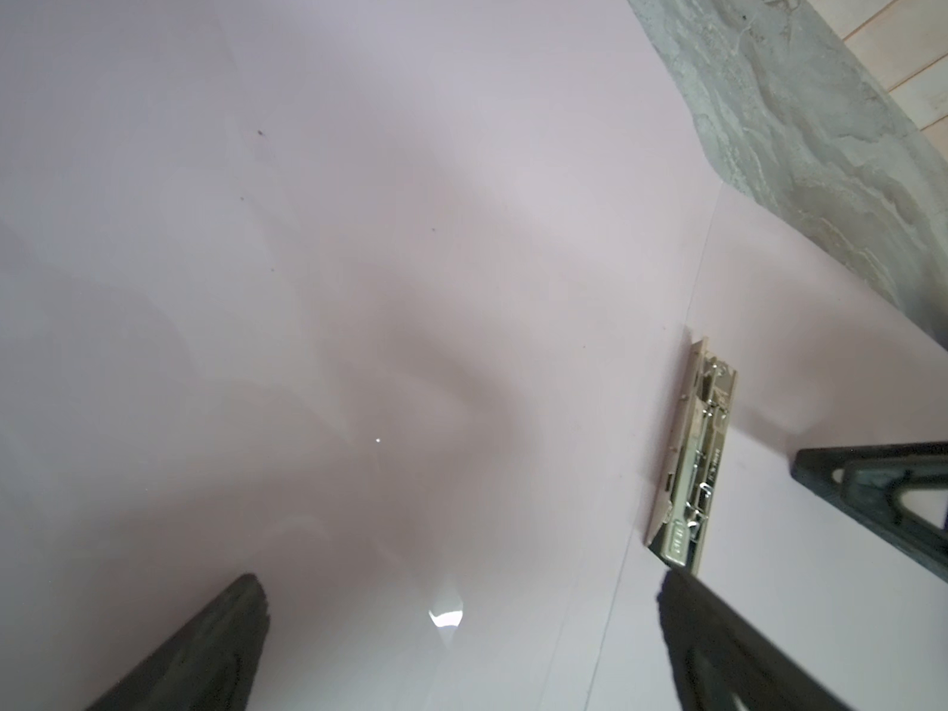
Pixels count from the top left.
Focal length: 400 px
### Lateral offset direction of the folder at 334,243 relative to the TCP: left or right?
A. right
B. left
B

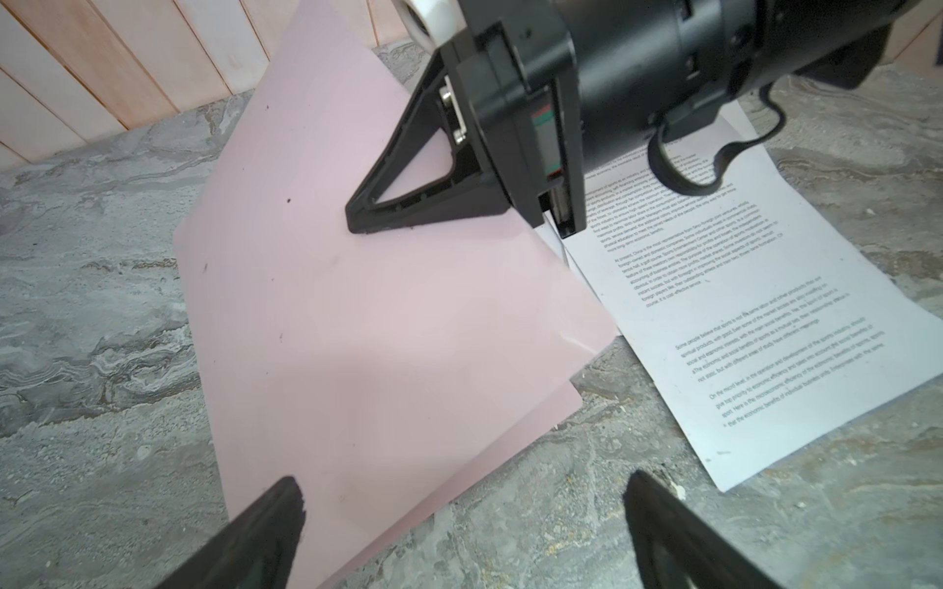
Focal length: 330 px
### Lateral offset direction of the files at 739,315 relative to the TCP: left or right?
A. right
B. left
A

